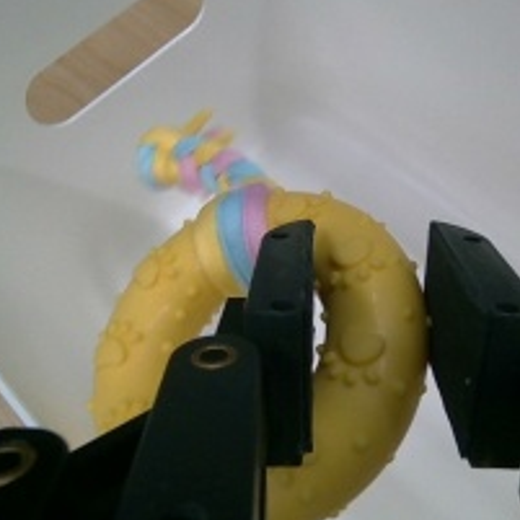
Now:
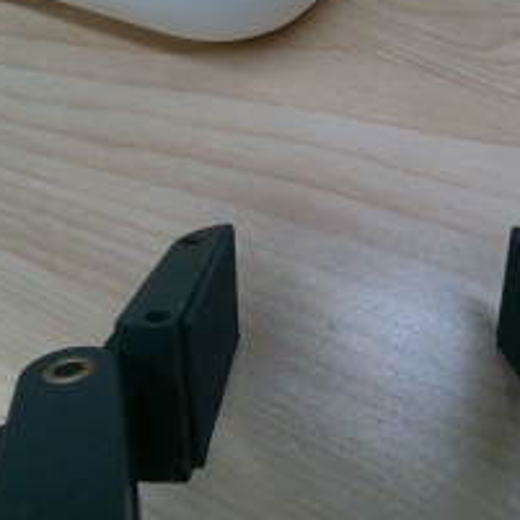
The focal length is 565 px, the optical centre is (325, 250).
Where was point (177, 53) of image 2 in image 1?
out of view
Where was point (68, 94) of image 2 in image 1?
out of view
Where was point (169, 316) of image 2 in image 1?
on the gripper
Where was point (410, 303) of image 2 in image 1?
out of view
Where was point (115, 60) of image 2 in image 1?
out of view
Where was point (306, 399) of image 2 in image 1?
out of view
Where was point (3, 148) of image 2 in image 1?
out of view
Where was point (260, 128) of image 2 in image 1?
out of view
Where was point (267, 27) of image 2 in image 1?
out of view
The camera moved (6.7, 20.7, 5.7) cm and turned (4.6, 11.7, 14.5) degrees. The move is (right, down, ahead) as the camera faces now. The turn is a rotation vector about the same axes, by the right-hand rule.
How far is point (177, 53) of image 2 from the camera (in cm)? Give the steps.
In image 1: out of view, so can't triangulate
Depth ≈ 14.6 cm
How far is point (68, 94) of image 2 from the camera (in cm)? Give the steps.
In image 1: out of view, so can't triangulate
Depth ≈ 13.9 cm
